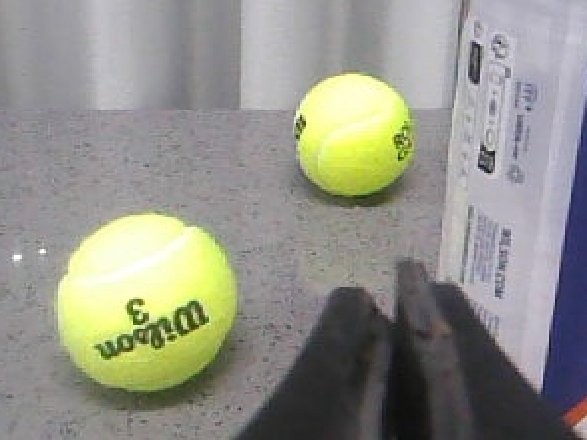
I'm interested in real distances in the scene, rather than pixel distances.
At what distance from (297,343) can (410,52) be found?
288 mm

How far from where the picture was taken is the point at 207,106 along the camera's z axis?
679 millimetres

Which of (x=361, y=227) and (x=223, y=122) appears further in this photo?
(x=223, y=122)

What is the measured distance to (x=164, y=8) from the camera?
63.5cm

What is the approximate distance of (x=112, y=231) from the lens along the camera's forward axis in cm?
38.4

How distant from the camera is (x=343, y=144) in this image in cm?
51.0

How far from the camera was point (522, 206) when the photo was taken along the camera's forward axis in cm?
22.7

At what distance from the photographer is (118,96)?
0.647 m

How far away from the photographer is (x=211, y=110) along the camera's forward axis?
65.5 cm

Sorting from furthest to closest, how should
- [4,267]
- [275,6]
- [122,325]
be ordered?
[275,6] > [4,267] > [122,325]

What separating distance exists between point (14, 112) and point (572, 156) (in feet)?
1.627

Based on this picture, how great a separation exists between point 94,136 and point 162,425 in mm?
270

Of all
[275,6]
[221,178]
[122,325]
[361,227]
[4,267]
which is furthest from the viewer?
[275,6]

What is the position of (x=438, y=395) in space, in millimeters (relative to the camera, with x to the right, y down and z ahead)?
(14, 16, 92)

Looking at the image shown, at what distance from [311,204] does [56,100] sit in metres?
0.220

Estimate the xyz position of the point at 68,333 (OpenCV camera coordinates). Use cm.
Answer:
(-8.2, 4.1, 37.9)

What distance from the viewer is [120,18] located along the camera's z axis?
2.034 feet

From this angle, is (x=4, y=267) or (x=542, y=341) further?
(x=4, y=267)

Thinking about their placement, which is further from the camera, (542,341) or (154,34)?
(154,34)

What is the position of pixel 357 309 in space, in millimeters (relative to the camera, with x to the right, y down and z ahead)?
(7, 10, 113)

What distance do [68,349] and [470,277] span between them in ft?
0.624

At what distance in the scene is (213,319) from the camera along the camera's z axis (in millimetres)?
381

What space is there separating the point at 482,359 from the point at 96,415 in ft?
1.028
